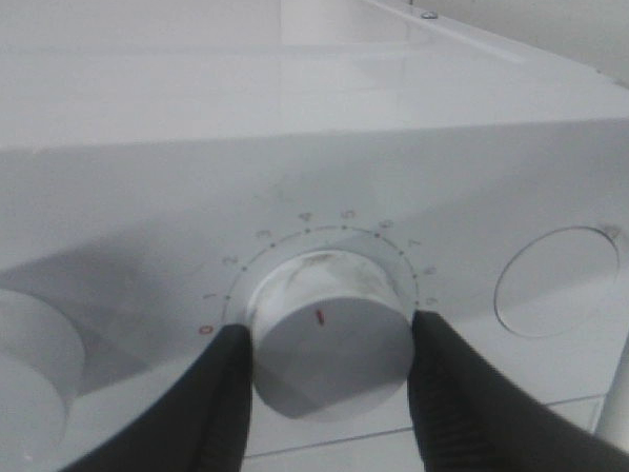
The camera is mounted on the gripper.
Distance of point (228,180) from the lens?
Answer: I'd estimate 0.107 m.
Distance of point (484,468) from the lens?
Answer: I'd estimate 0.080 m.
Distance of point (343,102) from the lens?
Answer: I'd estimate 0.121 m.
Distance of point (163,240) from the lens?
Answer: I'd estimate 0.112 m.
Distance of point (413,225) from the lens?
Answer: I'd estimate 0.118 m.
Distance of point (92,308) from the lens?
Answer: I'd estimate 0.116 m.
